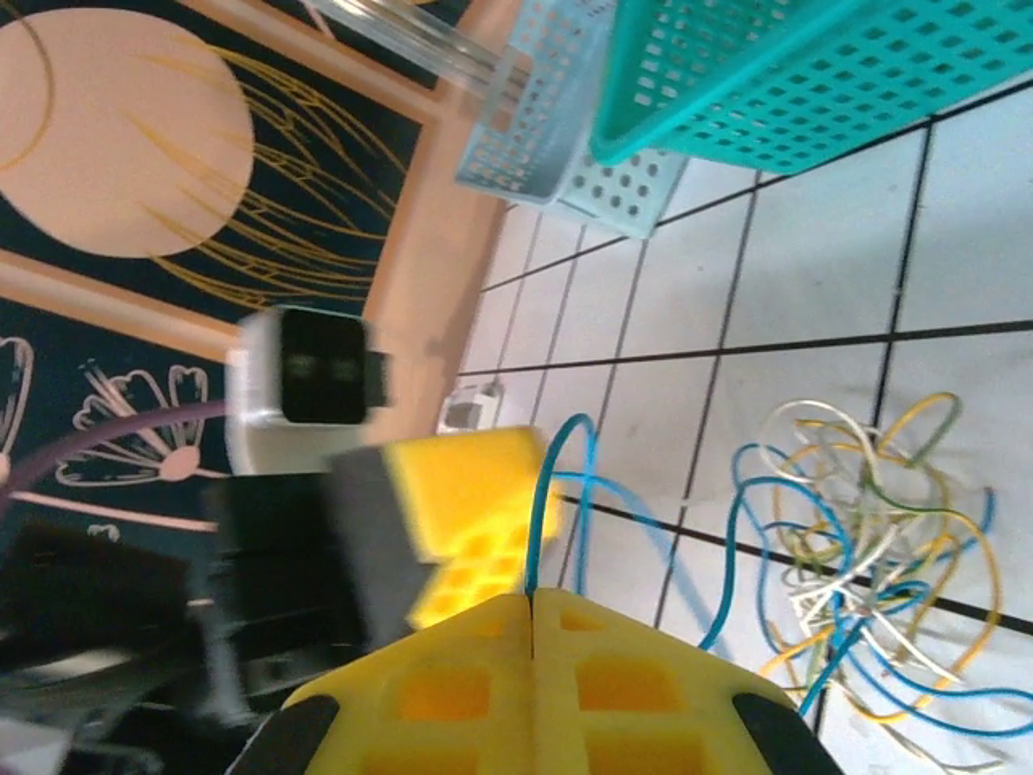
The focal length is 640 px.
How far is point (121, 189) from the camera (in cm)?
64.4
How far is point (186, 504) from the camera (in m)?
0.67
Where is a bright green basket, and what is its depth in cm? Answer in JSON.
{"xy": [762, 84], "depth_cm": 25.2}
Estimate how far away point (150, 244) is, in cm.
65.6
